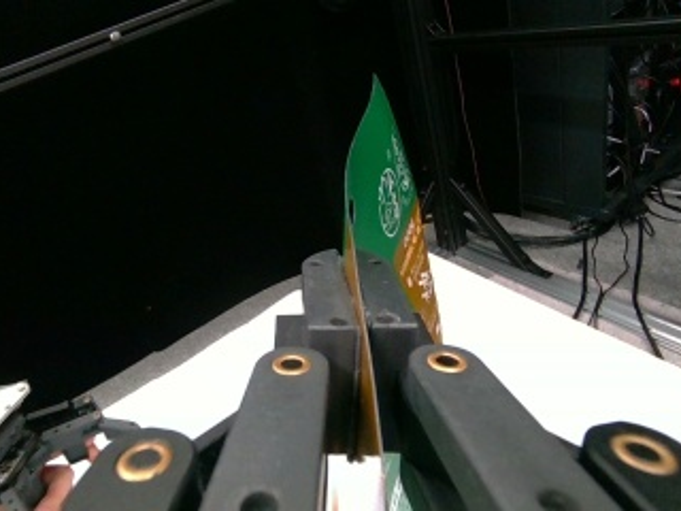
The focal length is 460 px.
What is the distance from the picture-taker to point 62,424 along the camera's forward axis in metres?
0.374

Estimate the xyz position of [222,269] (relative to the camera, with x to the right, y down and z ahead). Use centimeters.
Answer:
(-36.8, 4.3, 141.0)

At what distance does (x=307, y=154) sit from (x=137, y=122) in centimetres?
50.5

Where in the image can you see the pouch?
(386, 228)

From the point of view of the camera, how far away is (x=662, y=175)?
1.774 metres

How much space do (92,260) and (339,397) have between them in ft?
4.195

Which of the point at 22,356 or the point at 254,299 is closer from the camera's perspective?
the point at 22,356

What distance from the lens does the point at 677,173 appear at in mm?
1825

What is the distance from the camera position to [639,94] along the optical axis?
5.428 feet

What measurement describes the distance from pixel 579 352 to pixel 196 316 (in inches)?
46.92

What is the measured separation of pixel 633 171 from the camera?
1.645 metres

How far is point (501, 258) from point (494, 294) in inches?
46.82

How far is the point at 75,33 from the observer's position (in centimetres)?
93.7

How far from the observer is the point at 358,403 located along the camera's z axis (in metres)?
0.082

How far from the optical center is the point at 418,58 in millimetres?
1312

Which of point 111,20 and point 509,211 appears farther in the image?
point 509,211

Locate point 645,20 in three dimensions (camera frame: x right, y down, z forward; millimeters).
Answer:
(575, -446, 921)

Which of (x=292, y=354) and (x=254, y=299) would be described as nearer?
(x=292, y=354)
